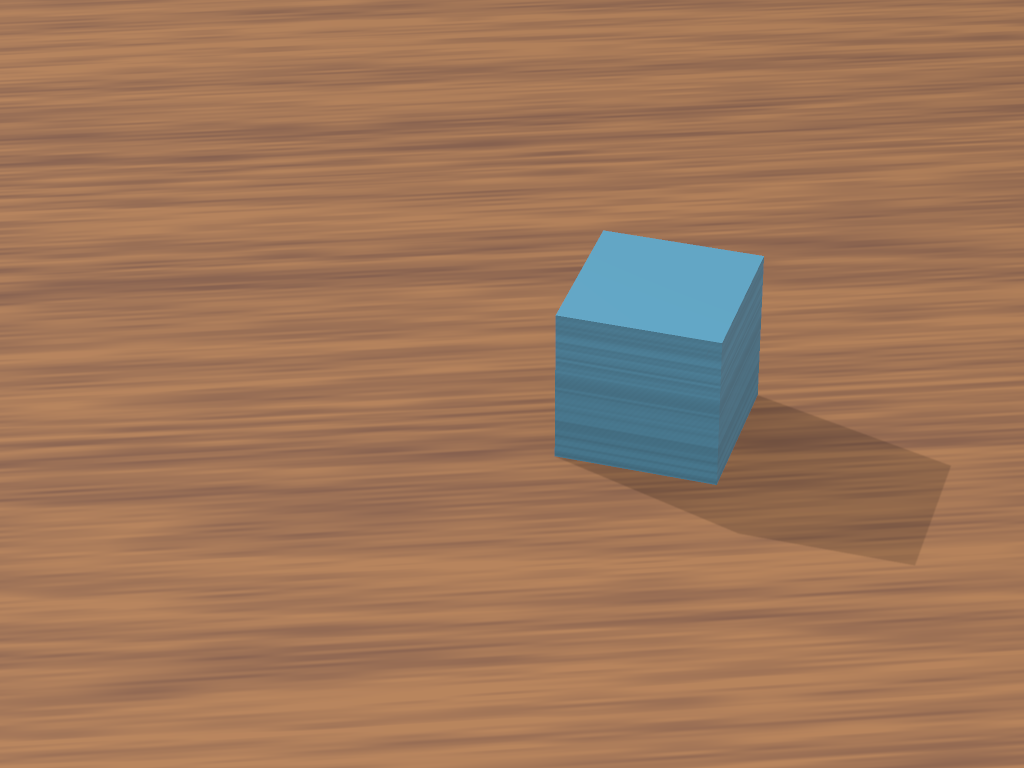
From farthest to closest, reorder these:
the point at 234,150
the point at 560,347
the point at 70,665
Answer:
the point at 234,150 → the point at 560,347 → the point at 70,665

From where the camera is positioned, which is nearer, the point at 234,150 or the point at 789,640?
the point at 789,640

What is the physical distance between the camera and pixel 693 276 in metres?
0.746

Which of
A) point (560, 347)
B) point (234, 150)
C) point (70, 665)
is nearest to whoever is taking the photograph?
point (70, 665)

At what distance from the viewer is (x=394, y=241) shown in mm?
828

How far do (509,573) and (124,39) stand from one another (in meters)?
0.257

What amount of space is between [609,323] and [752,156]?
144mm

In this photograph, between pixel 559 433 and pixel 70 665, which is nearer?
pixel 70 665

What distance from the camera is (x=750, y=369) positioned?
2.492 ft

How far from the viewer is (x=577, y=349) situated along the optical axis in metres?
0.736

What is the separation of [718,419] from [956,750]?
0.100 m

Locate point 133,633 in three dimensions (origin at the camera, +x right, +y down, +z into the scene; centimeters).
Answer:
(-7.7, 5.1, 70.1)

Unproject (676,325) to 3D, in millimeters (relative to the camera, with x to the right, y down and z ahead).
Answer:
(35, -12, 730)

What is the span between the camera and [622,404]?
74.0 centimetres

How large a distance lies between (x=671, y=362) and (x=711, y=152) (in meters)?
0.144

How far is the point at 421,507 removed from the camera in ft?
2.419

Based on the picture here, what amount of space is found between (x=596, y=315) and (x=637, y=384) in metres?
0.017

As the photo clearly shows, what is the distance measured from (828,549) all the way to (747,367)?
52 millimetres

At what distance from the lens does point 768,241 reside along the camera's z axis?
0.828 metres

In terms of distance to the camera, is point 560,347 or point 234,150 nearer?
point 560,347

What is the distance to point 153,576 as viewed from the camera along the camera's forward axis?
71.7cm

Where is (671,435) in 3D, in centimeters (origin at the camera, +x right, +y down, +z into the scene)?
(3.4, 1.1, 74.1)

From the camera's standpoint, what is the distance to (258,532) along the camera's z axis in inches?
28.74
